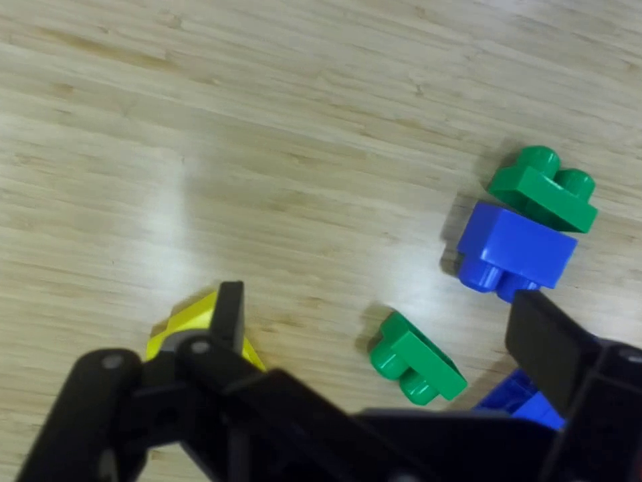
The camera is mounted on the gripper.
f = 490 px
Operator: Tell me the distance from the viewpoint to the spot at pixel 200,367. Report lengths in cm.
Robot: about 10.5 cm
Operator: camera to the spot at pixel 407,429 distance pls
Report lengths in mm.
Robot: about 92 mm
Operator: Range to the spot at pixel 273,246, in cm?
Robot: about 33.4 cm
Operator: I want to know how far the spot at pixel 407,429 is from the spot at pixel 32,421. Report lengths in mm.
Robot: about 328 mm
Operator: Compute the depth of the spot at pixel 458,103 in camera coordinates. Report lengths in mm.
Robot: about 339 mm
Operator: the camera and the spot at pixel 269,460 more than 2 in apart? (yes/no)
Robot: yes
